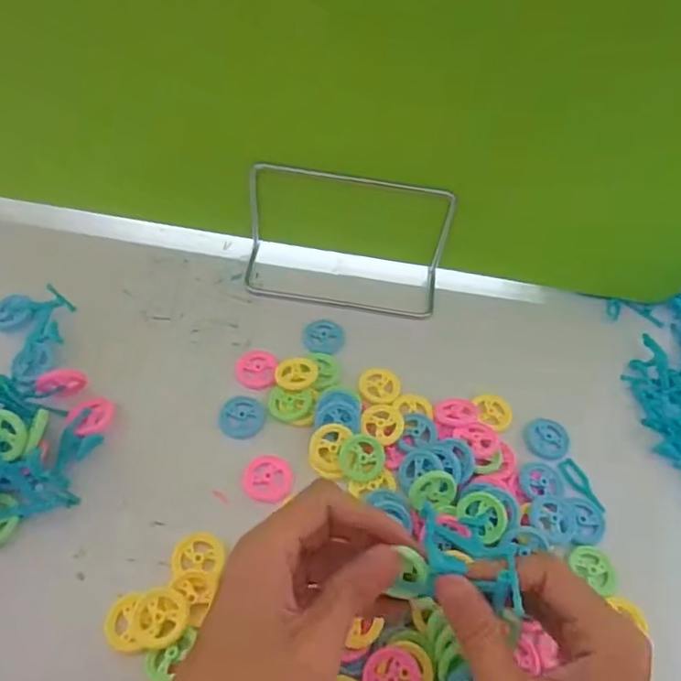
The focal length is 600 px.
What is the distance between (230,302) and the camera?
46.1 centimetres

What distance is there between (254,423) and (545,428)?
199mm

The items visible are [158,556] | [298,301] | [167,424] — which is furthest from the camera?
[298,301]

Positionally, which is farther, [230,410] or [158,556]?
[230,410]

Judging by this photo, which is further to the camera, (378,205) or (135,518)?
(378,205)

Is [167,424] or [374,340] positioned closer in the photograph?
[167,424]

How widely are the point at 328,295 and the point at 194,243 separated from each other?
0.382 feet

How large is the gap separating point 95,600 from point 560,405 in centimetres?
36.1

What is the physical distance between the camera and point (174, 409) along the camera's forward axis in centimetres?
39.8

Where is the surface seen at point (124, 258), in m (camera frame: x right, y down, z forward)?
(-0.174, -0.066, 0.484)

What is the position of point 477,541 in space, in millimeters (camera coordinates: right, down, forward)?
(78, 115, 343)

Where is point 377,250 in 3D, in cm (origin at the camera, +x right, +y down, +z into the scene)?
(3.1, -7.5, 49.8)

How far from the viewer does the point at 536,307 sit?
48.3 cm

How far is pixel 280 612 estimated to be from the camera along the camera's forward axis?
234mm

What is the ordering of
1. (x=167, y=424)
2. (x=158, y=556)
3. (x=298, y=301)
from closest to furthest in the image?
1. (x=158, y=556)
2. (x=167, y=424)
3. (x=298, y=301)

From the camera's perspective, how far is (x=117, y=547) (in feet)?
1.15

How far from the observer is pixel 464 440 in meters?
0.39

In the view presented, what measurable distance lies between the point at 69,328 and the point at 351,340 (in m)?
0.21

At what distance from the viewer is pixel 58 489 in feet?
1.14

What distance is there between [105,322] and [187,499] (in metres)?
0.15

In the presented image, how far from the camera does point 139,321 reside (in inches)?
17.33

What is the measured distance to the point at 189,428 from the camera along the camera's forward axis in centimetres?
39.3

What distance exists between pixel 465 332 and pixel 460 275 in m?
0.05
